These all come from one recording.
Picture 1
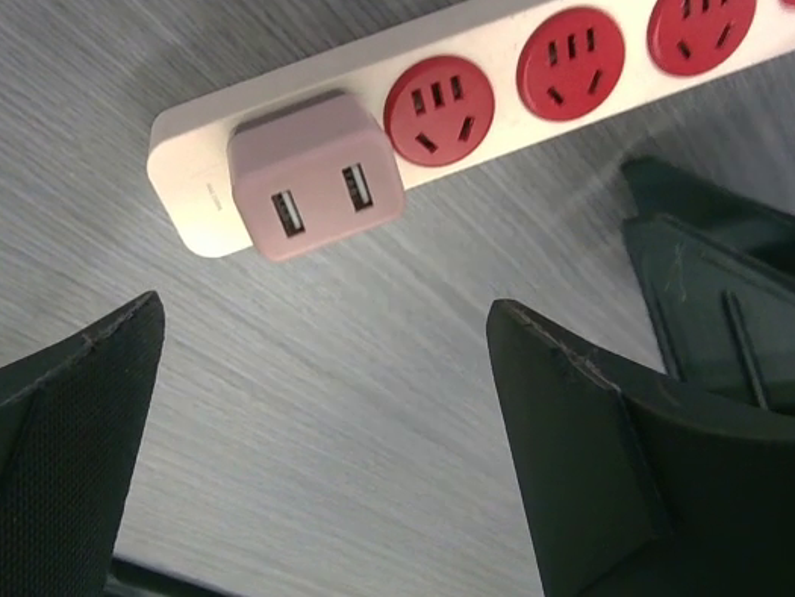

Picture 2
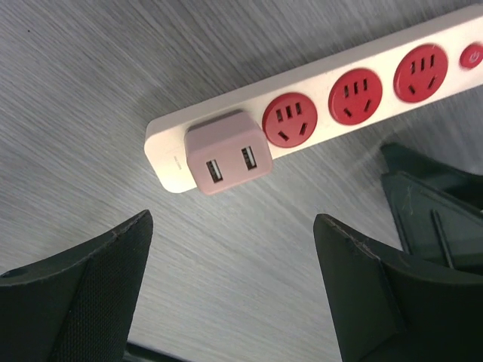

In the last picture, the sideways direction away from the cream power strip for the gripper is left.
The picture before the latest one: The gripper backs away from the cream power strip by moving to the left.
